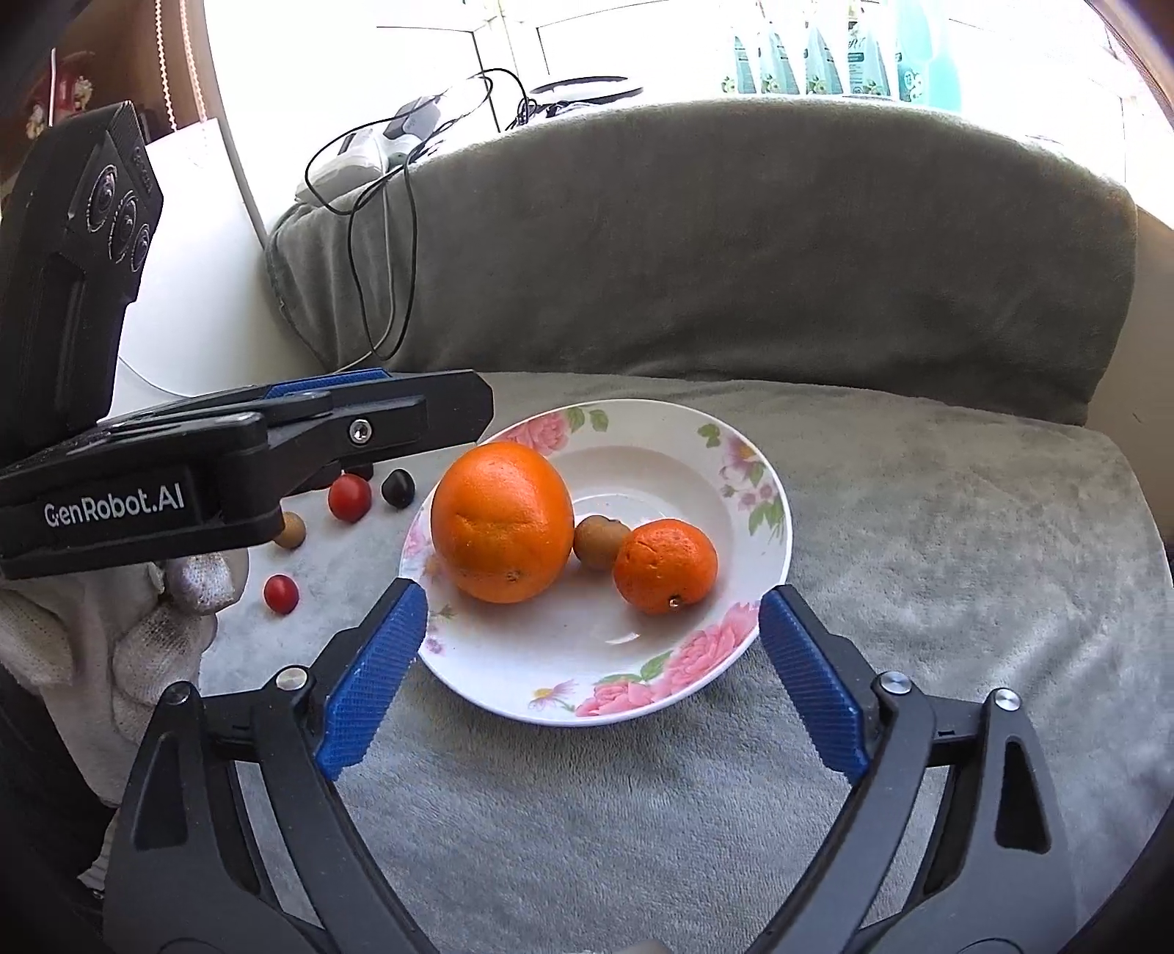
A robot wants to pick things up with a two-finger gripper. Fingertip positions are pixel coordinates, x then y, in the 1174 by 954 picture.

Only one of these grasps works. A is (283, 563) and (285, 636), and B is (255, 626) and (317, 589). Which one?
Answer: A

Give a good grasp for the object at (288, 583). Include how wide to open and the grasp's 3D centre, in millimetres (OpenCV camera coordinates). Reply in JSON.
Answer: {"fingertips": [[254, 615], [314, 574]], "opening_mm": 56, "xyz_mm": [-194, 84, 230]}

